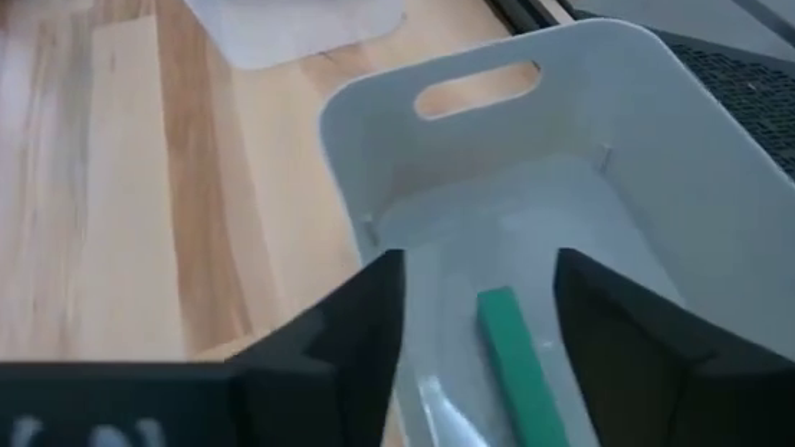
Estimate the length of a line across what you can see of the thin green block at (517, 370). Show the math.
Physical size ≈ 1.6 cm
Endpoints: (498, 378), (537, 364)
Size in pixels = √((537 - 498)² + (378 - 364)²) = 41 px
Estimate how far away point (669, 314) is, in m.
0.071
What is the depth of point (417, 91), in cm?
18.9
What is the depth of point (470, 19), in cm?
32.4
